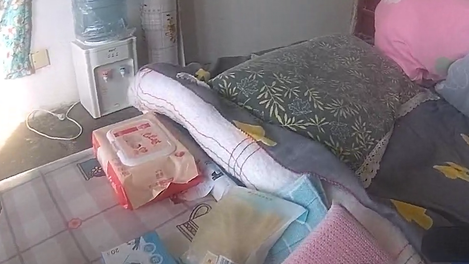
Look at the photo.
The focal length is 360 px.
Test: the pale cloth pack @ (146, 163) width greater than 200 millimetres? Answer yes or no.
No
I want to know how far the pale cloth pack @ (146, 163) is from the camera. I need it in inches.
17.2 inches
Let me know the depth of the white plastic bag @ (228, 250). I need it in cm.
35.7 centimetres
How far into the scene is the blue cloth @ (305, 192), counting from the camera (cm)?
37.0 centimetres
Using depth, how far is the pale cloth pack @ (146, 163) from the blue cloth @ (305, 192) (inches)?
8.1 inches
